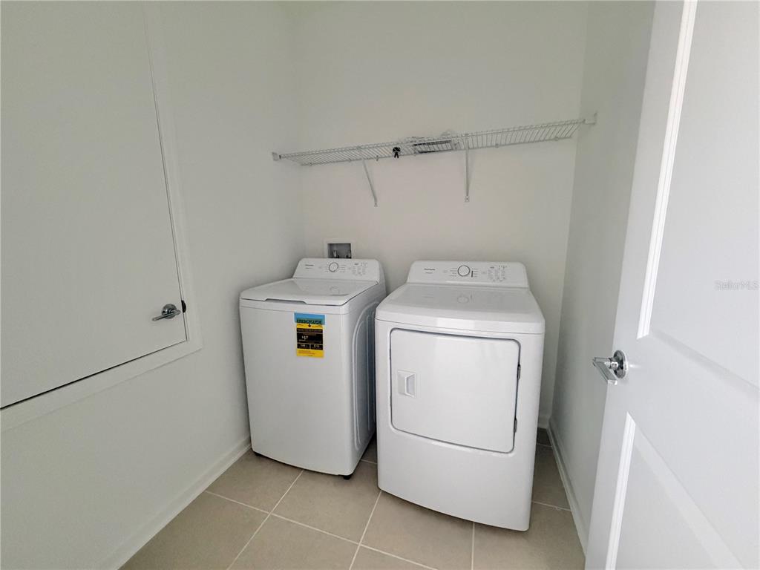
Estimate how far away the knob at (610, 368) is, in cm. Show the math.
Edge pixels: (593, 365), (625, 355)
Physical size ≈ 8.6 cm
Size in the image = √((625 - 593)² + (365 - 355)²) = 34 px
Focal length ≈ 310 px
Distance = focal length × physical size / size in the image = 310 × 8.6 / 34 = 78.4 cm
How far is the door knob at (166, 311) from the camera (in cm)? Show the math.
Edge pixels: (152, 320), (177, 306)
Physical size ≈ 12.6 cm
Size in the image = √((177 - 152)² + (320 - 306)²) = 29 px
Distance = focal length × physical size / size in the image = 310 × 12.6 / 29 = 134.7 cm
